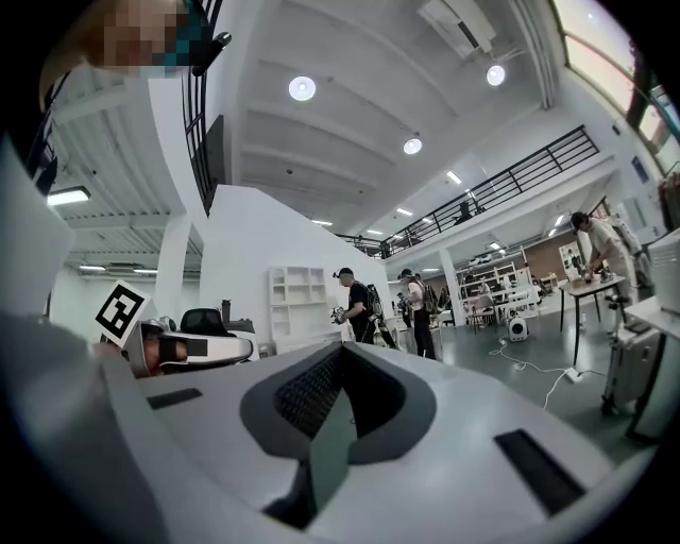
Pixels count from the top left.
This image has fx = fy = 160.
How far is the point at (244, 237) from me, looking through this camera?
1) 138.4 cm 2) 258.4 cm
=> 2) 258.4 cm
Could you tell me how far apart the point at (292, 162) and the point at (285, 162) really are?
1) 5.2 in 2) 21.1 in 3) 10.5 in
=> 3) 10.5 in
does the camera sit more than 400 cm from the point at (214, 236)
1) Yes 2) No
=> 2) No
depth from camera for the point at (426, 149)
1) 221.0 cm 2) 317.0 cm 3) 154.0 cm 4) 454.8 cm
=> 4) 454.8 cm
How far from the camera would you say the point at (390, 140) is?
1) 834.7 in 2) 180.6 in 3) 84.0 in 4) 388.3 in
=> 2) 180.6 in
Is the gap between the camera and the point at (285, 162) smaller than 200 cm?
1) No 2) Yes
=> 1) No
